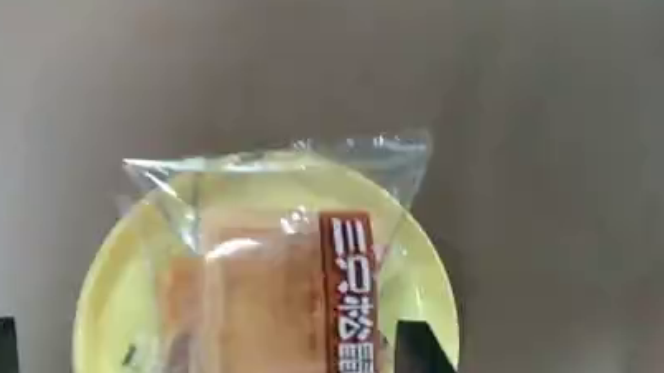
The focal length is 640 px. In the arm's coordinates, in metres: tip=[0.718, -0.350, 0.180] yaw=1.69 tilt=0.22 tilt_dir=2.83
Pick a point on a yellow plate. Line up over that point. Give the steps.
Yellow plate: pixel (114, 306)
Spot straight below the gripper: (205, 274)
Gap right in the picture ≈ -0.044 m
Gap up in the picture ≈ -0.030 m
Picture right, in the arm's axes = (cos(yaw), sin(yaw)) = (cos(1.69), sin(1.69)) = (-0.119, 0.993)
Picture up, in the arm's axes = (-sin(yaw), cos(yaw)) = (-0.993, -0.119)
Move = gap right × picture right + gap up × picture up = -0.044 × (-0.119, 0.993) + (-0.030) × (-0.993, -0.119) = (0.035, -0.040) m
Target = tip + move = (0.718, -0.350) + (0.035, -0.040) = (0.753, -0.390) m
Distance to move = √(0.035² + (-0.040)²) = 0.053 m
Lined up to begin with (within 0.02 m)? 0.053 ≥ 0.02, so no
